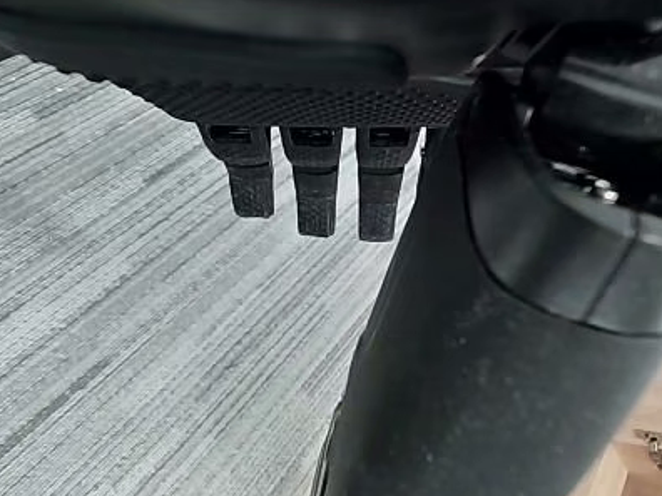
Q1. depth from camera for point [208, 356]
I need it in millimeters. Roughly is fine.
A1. The depth of point [208, 356] is 646 mm.

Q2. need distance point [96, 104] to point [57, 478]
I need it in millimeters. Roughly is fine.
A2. From point [96, 104] to point [57, 478] it is 399 mm.

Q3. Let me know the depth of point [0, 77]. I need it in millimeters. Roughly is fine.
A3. Seen from the camera, point [0, 77] lies at a depth of 533 mm.

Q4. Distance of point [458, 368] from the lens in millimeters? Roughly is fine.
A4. From the look of it, point [458, 368] is 63 mm from the camera.

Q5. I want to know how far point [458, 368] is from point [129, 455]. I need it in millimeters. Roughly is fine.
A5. The actual distance between point [458, 368] and point [129, 455] is close to 611 mm.

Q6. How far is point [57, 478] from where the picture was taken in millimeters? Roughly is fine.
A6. The depth of point [57, 478] is 549 mm.

